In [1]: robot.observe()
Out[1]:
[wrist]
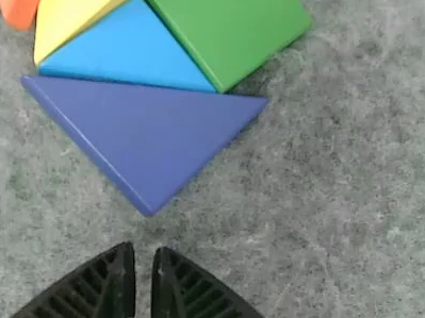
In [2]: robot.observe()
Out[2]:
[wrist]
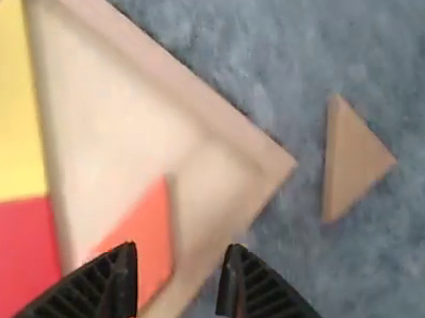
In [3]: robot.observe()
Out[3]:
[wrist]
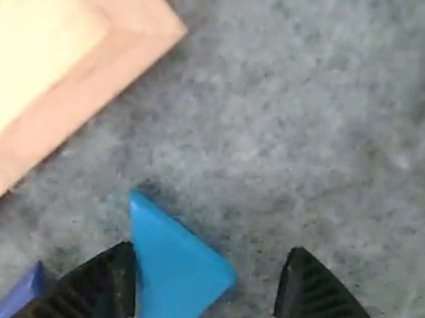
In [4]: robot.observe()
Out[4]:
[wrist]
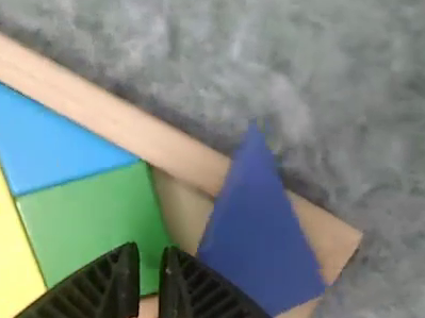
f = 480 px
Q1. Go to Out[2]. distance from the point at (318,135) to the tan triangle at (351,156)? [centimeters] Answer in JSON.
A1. {"value_cm": 1.4}

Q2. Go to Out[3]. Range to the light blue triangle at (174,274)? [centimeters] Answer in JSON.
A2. {"value_cm": 11.7}

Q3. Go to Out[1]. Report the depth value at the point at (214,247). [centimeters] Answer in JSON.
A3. {"value_cm": 13.8}

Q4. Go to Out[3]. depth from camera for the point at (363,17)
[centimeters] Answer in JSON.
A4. {"value_cm": 11.0}

